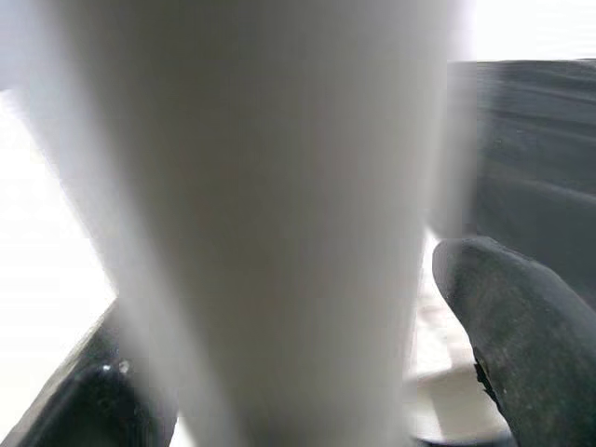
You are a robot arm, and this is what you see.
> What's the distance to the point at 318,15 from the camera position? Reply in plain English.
Maybe 0.054 meters.
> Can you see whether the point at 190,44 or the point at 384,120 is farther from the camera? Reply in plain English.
The more distant is the point at 384,120.
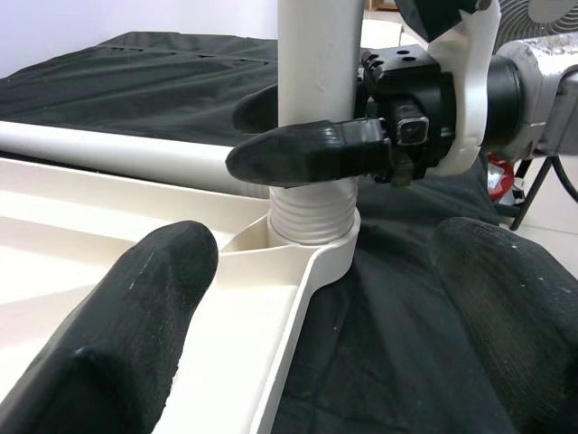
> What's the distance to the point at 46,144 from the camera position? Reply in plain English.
Maybe 0.305 meters.
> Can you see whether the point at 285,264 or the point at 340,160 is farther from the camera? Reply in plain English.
The more distant is the point at 285,264.
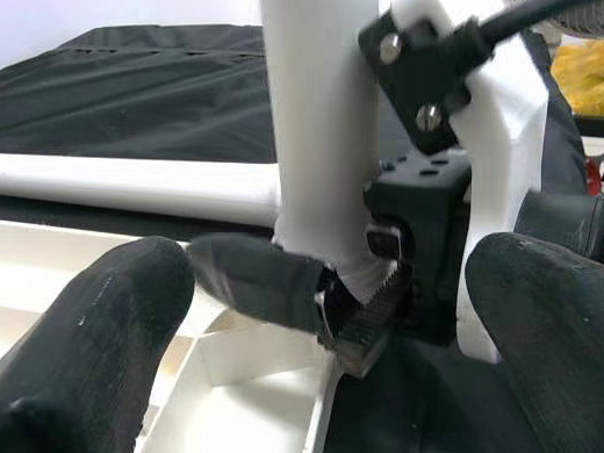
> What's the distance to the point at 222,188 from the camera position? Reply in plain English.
Maybe 0.264 meters.
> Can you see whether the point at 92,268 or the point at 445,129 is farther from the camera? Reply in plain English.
The more distant is the point at 445,129.
